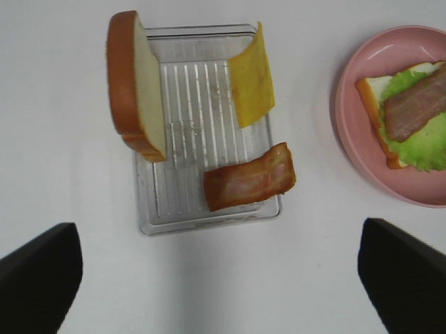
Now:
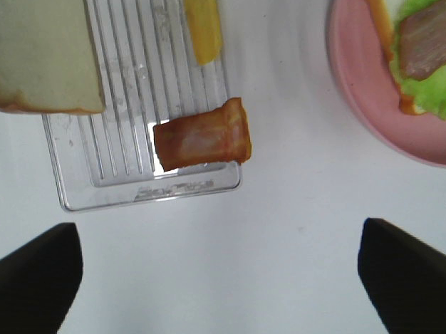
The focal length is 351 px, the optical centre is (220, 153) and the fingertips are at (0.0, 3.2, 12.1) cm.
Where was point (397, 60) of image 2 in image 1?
[384, 127]
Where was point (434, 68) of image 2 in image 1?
[410, 134]
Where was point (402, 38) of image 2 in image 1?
[387, 112]
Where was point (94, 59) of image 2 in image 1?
[163, 120]
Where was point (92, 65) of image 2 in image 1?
[163, 124]
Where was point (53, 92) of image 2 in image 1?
[152, 133]
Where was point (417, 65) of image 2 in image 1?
[398, 131]
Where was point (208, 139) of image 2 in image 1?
[246, 184]
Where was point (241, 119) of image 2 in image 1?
[286, 157]
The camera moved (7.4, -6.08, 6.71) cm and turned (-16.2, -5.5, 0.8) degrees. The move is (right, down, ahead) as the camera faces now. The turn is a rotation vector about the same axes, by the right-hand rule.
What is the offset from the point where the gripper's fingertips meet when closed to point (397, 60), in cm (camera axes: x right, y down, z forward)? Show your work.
Match in image 1: (384, 127)
Lens distortion: small
Corrected for the turn = (384, 127) rotated by (16.2, 5.5, -0.8) degrees = (439, 15)
Shift in y = 15 - 60 = -45 px
Pixels from centre = 15 - 153 = -138 px
Depth = (focal length × move down - pixels from centre × move ahead) / shift = (351 × (-6.08) - (-138) × 6.71) / (-45) = (-2134.08 - (-925.98)) / (-45) = -1208.1 / (-45) = 26.8 cm
Right of the camera ≈ 13.3 cm
Down from the camera ≈ -6.9 cm
From the fingertips = (right, down, depth) - fingertips = (13.3, -6.9, 26.8) - (0.0, 3.2, 12.1) = (13.3, -10.1, 14.7) cm
Between the fingers? no
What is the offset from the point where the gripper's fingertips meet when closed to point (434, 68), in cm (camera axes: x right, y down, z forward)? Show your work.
Match in image 1: (410, 134)
Lens distortion: small
Corrected for the turn = (410, 134) rotated by (16.2, 5.5, -0.8) degrees = (469, 22)
Shift in y = 22 - 68 = -46 px
Pixels from centre = 22 - 153 = -131 px
Depth = (focal length × move down - pixels from centre × move ahead) / shift = (351 × (-6.08) - (-131) × 6.71) / (-46) = (-2134.08 - (-879.01)) / (-46) = -1255.07 / (-46) = 27.3 cm
Right of the camera = (x - centre x) × depth / focal length = (434 - 220) × 27.3 / 351 = 16.6 cm
Down from the camera = (y - centre y) × depth / focal length = (68 - 153) × 27.3 / 351 = -6.6 cm
From the fingertips = (right, down, depth) - fingertips = (16.6, -6.6, 27.3) - (0.0, 3.2, 12.1) = (16.6, -9.8, 15.2) cm
Between the fingers? no
